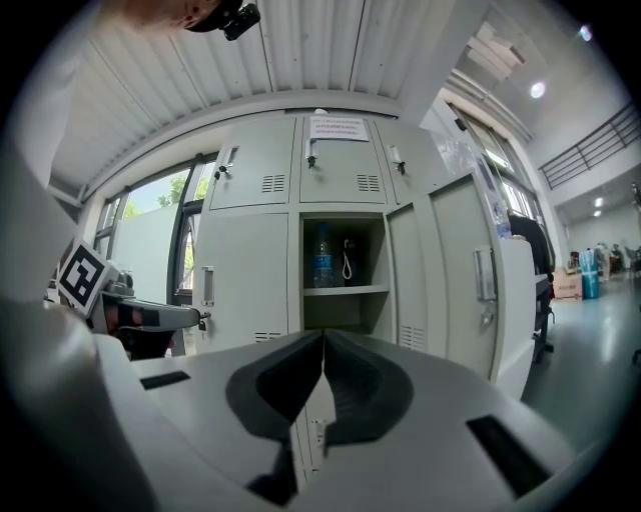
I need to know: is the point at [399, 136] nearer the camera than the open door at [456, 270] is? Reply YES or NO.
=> NO
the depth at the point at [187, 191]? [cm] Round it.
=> 115 centimetres
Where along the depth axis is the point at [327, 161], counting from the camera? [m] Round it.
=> 0.44 metres
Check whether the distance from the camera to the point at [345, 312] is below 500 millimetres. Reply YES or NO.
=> NO
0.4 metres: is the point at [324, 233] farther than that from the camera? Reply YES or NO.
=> YES
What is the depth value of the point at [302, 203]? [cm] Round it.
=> 41 centimetres
